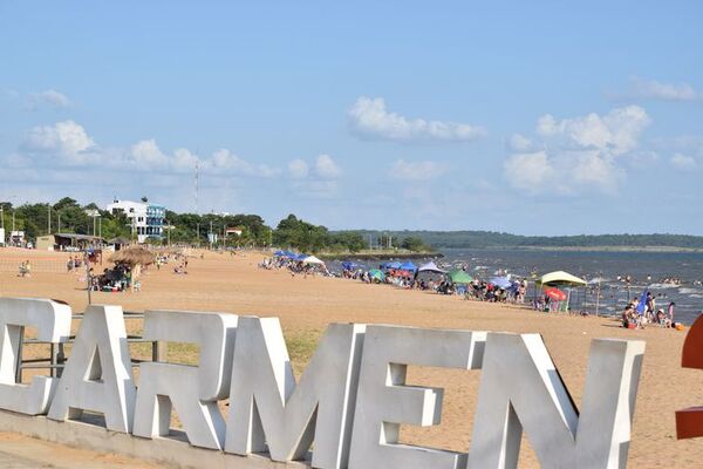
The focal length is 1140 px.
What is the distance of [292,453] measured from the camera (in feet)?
29.9

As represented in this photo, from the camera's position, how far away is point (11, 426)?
1166 cm

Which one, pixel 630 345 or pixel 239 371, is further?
pixel 239 371

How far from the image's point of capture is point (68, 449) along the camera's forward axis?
1081cm

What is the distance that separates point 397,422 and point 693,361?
85.8 inches

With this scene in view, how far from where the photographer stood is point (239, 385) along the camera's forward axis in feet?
31.2

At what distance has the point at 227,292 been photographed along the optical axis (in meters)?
52.0

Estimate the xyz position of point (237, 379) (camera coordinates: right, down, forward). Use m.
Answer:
(-0.96, 1.21, 9.54)

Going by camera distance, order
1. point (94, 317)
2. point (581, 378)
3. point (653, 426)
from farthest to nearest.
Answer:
1. point (581, 378)
2. point (653, 426)
3. point (94, 317)

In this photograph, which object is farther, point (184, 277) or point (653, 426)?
point (184, 277)

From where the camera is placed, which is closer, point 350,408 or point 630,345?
point 630,345

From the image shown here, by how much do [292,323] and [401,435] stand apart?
1804 centimetres

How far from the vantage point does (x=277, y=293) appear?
53.0 m

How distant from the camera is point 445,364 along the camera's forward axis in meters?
8.23

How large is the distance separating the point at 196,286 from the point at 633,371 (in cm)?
4936

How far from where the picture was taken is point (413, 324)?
36.9 metres

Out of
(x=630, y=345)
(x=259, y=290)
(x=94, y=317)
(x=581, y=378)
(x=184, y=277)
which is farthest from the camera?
(x=184, y=277)

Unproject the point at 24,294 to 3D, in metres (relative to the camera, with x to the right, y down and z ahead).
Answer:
(-11.95, 2.20, 41.50)

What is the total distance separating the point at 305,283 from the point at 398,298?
15.1 metres

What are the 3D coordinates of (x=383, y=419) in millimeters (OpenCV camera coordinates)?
(242, 1385, 8531)

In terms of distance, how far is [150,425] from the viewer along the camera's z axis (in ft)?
33.2

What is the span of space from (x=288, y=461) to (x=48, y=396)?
10.8ft

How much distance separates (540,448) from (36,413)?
5.73 m
